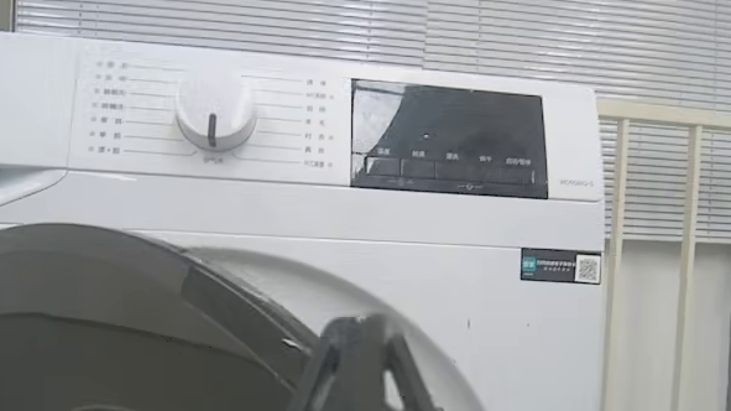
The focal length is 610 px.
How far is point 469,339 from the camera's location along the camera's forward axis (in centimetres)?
44.9

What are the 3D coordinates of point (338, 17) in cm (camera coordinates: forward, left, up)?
(146.0, 6.1, 43.0)

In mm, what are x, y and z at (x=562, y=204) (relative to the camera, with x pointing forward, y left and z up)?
(466, -152, -1)

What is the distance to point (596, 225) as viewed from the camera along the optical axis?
1.524ft

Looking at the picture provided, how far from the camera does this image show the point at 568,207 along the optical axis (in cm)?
46.7

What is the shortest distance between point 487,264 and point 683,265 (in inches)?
51.09

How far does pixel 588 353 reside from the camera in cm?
46.2

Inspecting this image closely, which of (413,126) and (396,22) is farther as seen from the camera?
(396,22)

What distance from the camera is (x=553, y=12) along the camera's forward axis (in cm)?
154.5

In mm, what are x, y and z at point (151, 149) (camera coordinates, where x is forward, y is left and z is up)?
(422, 147, 38)

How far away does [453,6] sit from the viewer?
1.50m

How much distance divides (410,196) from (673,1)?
147.5 cm

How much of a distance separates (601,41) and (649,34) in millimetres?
137

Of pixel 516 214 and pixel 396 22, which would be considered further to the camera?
pixel 396 22

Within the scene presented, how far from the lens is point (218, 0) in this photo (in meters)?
1.42

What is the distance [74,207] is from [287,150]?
0.493 feet

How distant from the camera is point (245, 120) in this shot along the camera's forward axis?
0.42 meters

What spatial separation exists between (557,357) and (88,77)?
40.1 cm

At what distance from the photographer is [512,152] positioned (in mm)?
467

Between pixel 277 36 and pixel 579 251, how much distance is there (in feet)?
3.65
